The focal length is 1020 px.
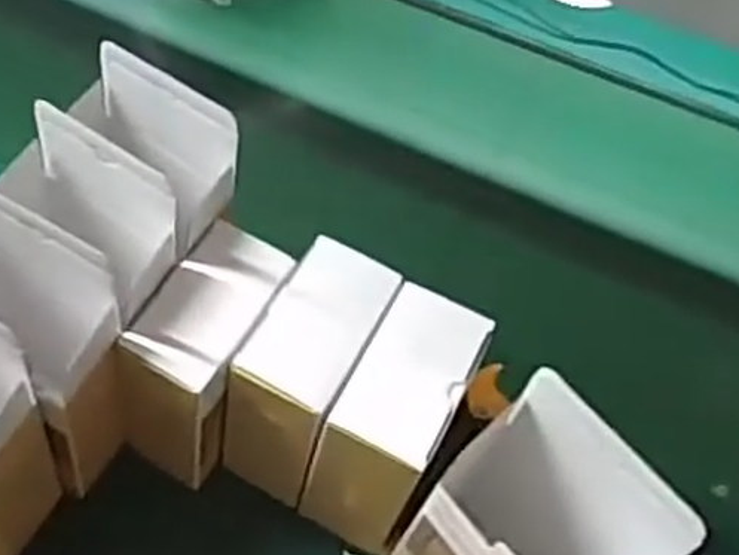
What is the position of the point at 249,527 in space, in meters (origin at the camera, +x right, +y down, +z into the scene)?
(-0.090, 0.185, 0.762)

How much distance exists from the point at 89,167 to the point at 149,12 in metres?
0.487

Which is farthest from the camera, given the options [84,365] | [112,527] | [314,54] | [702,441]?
[314,54]

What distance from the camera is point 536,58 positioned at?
3.585 ft

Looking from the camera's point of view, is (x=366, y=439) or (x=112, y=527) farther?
(x=112, y=527)

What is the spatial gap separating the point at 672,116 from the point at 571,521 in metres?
0.542

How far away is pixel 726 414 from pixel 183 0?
0.686m

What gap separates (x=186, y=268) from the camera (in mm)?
670

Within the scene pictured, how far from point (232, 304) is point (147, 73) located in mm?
164

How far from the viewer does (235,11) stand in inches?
43.47

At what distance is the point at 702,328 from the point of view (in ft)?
3.351

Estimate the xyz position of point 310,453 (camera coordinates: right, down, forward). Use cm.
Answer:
(-4.0, 11.6, 68.2)

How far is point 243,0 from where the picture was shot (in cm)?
109.6

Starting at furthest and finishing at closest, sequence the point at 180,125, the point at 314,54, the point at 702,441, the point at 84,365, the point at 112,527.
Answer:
the point at 314,54 > the point at 702,441 > the point at 112,527 > the point at 180,125 > the point at 84,365

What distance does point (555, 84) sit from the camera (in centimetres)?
109.2

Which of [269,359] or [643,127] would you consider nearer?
[269,359]

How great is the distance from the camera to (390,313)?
68.0 cm

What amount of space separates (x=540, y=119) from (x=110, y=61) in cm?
56.2

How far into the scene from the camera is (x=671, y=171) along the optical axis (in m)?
1.082

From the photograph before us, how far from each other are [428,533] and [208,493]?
187mm

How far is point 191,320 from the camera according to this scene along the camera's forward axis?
652 mm

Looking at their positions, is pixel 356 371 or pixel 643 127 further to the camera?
pixel 643 127

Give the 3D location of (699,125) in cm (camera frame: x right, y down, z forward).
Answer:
(31.9, -15.0, 105.5)
